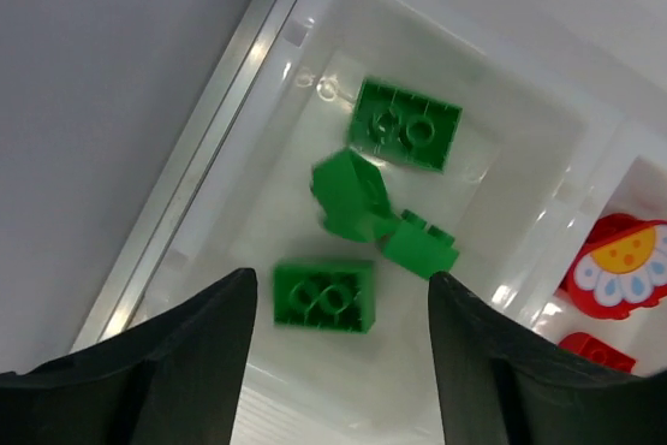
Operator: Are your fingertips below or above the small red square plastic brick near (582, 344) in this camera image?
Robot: Above
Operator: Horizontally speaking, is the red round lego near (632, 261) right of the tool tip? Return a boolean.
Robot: True
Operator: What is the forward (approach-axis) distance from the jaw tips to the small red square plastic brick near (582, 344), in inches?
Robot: Approx. 1.0 inches
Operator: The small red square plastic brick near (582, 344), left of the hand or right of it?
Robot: Right
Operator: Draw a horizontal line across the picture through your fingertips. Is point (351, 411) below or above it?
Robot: Below
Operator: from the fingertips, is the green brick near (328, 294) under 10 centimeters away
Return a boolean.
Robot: True
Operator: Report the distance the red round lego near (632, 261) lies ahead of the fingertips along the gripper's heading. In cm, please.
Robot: Approx. 4.5 centimeters
